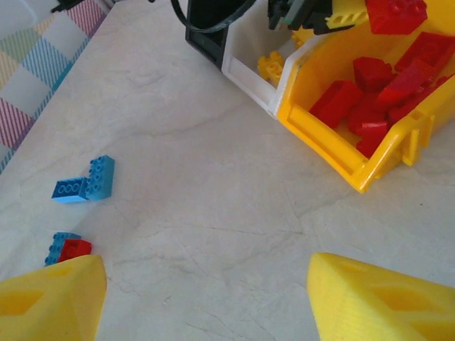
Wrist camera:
Question: Sideways bump of the blue lego near (70,190) with the gripper: leading edge is left or right, camera view?
a. left
b. right
Answer: a

Question: When the gripper slides sideways to push the blue lego near (70,190), which side of the gripper leads, left or right, from the camera's view?
a. left
b. right
Answer: a

